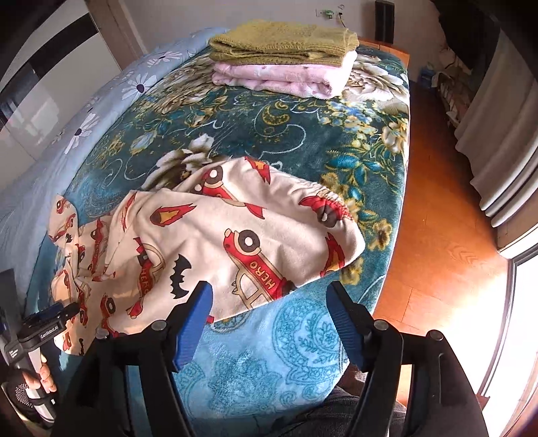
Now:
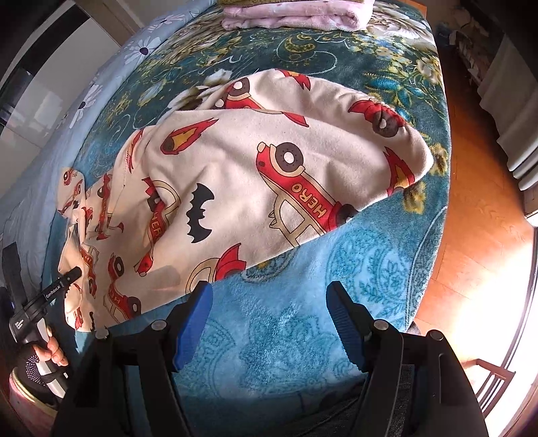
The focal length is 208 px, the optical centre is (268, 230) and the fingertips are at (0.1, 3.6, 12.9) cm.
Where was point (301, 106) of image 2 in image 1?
[262, 196]
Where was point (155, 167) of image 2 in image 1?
[145, 233]
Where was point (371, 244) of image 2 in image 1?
[309, 309]
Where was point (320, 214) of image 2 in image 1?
[270, 286]
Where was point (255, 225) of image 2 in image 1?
[221, 290]
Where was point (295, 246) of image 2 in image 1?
[250, 309]
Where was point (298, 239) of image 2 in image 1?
[252, 304]
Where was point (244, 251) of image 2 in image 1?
[213, 309]
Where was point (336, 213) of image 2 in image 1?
[282, 286]
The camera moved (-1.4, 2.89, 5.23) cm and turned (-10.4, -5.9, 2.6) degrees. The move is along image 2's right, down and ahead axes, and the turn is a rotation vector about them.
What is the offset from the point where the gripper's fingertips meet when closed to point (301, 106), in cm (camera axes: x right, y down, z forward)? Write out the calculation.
In image 1: (262, 196)
Lens distortion: too large to triangulate
Estimated depth ≈ 13.5 cm
Right of the camera ≈ 2.5 cm
Down from the camera ≈ -9.4 cm
From the fingertips = (right, down, depth) − fingertips = (2.5, -9.4, 13.5) − (0.1, 3.6, 12.9) = (2.4, -13.0, 0.6) cm
Between the fingers? no
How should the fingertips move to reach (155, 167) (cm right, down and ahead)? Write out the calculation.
In image 1: (145, 233)
Lens distortion: too large to triangulate
Estimated depth ≈ 15.8 cm
Right of the camera ≈ -10.0 cm
Down from the camera ≈ -5.6 cm
From the fingertips = (right, down, depth) − fingertips = (-10.0, -5.6, 15.8) − (0.1, 3.6, 12.9) = (-10.1, -9.2, 2.9) cm
Between the fingers? no
